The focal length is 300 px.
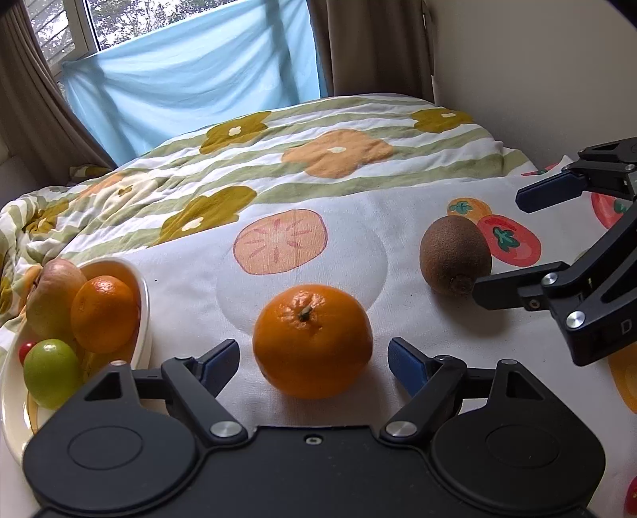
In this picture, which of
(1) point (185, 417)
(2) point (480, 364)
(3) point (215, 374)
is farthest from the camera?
(2) point (480, 364)

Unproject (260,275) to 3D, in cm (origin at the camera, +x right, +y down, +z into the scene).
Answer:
(-4.1, -0.2, 22.4)

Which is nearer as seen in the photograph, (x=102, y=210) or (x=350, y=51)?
(x=102, y=210)

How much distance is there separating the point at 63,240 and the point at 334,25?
1.332 m

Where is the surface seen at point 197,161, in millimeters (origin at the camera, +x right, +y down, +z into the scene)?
(-390, -384, 885)

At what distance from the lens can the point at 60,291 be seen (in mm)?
170

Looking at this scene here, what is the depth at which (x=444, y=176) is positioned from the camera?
1.918ft

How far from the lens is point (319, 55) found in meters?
1.086

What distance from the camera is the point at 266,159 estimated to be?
760 mm

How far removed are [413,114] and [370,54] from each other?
48.8cm

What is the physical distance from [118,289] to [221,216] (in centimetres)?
44.9

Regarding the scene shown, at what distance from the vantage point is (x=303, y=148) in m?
0.768

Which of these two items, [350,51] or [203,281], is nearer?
[203,281]

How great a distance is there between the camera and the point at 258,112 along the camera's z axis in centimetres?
101.3

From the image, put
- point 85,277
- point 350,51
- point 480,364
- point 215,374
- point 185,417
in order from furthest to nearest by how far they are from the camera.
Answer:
point 350,51, point 85,277, point 480,364, point 215,374, point 185,417

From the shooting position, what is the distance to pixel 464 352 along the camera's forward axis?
15.5 cm

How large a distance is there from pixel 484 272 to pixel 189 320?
0.675 feet

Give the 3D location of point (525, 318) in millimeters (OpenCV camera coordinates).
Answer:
(140, 27, 160)

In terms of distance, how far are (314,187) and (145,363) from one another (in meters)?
0.535

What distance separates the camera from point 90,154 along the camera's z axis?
114.8 centimetres

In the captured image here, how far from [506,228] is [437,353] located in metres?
0.139

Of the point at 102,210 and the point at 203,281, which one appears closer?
the point at 203,281

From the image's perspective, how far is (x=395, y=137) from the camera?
0.757m
